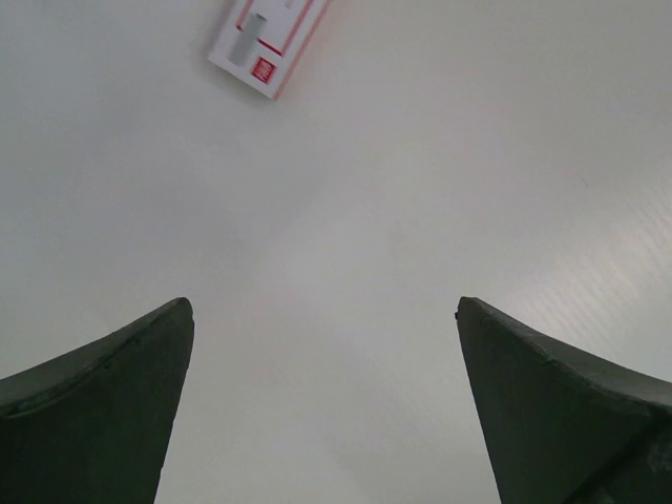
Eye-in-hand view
The distance between the lens and the surface at (246,300) is 26.3 cm.
The surface at (16,434) and the closed pink-and-white box located at (269,42) differ in depth, and the closer of them is the surface at (16,434).
The estimated distance from the surface at (16,434) to the closed pink-and-white box located at (269,42) is 20.4 cm.
The depth of the surface at (59,481) is 7.5 cm.
From the lens, the surface at (36,68) is about 24.7 cm away.
Along the camera's viewing axis, the surface at (258,68) is 22.5 cm out.
The distance between the lens and the surface at (99,42) is 24.1 cm.
From where the picture was taken, the surface at (558,87) is about 22.4 cm away.
